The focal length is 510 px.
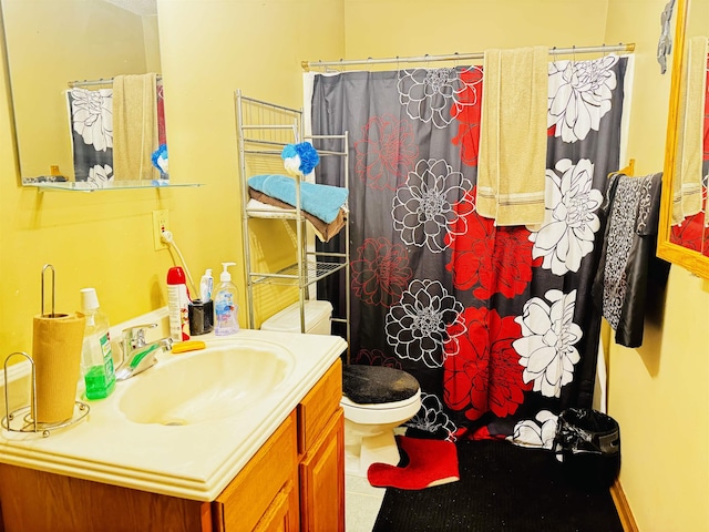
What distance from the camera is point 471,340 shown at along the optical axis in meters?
2.51

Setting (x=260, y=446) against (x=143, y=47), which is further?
(x=143, y=47)

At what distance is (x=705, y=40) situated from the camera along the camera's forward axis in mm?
1307

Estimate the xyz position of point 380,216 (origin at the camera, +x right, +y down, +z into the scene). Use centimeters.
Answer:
(13, -24, 252)

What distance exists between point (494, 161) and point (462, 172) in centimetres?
16

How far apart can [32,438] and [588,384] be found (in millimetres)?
2321

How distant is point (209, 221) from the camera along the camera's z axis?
5.81 ft

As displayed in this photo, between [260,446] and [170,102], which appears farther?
[170,102]

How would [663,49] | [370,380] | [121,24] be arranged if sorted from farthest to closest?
[370,380] > [663,49] > [121,24]

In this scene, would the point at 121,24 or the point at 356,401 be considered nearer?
the point at 121,24

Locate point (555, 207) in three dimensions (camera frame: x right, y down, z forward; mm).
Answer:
(922, -267, 2332)

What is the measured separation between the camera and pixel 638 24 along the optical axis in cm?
214

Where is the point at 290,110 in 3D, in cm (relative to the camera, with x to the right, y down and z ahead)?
(-27, -67, 219)

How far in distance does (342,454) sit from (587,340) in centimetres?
145

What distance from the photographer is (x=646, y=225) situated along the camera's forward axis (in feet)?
5.48

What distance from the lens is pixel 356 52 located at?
3.09m

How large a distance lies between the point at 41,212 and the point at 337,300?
166cm

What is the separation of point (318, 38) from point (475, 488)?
2285 mm

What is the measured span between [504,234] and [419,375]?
2.72ft

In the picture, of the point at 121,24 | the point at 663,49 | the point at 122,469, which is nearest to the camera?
the point at 122,469

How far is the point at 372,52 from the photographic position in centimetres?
306

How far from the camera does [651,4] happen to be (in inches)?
77.5

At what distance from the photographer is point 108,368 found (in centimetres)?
115
